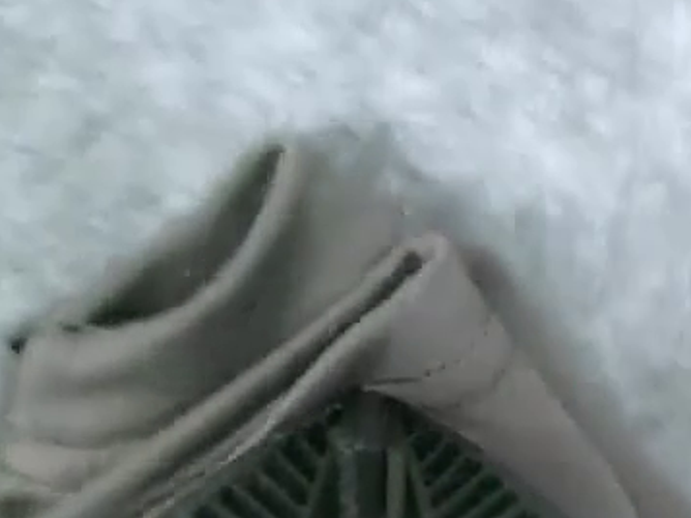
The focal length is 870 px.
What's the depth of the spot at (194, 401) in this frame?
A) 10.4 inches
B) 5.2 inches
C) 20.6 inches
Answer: B
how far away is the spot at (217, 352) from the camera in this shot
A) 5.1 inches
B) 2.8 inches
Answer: A
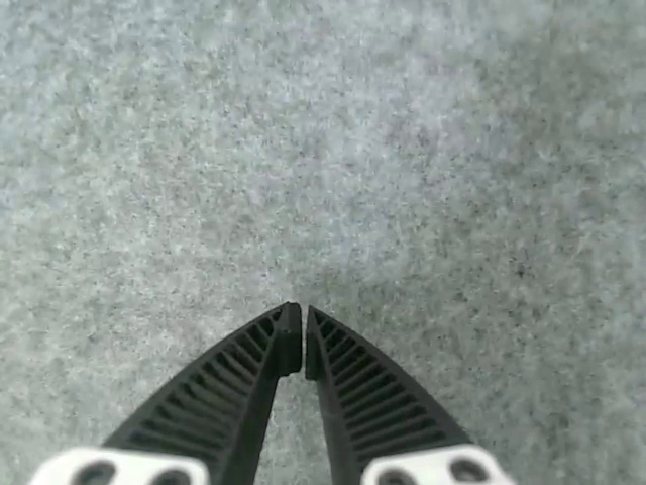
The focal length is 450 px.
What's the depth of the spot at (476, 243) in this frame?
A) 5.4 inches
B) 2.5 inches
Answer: A
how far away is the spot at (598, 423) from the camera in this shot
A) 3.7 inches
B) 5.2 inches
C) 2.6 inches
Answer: B
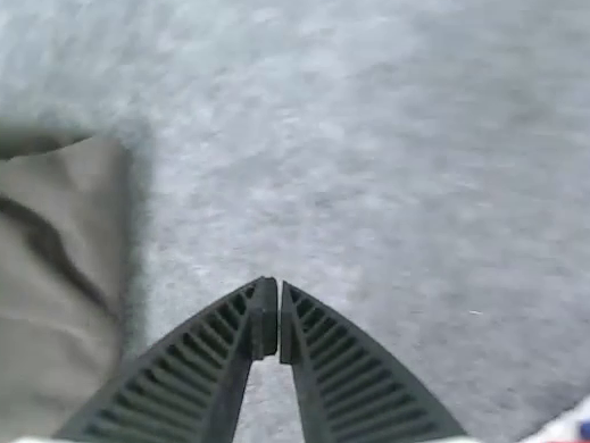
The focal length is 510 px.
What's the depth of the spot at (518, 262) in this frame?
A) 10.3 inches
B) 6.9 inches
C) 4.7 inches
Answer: A
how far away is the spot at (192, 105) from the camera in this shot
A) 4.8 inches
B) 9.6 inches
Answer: B
